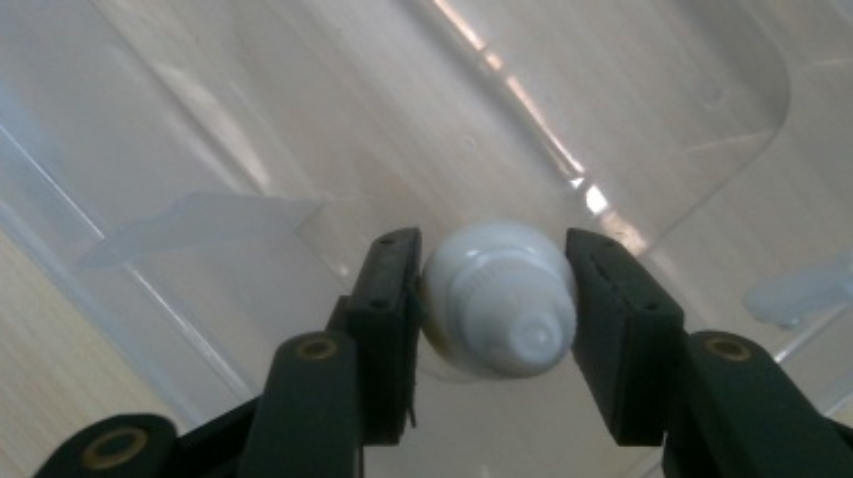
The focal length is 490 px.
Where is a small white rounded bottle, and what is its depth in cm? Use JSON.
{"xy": [495, 303], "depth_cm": 7.7}
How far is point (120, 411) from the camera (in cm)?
19.0
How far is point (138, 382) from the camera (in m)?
0.188
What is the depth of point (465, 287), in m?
0.082
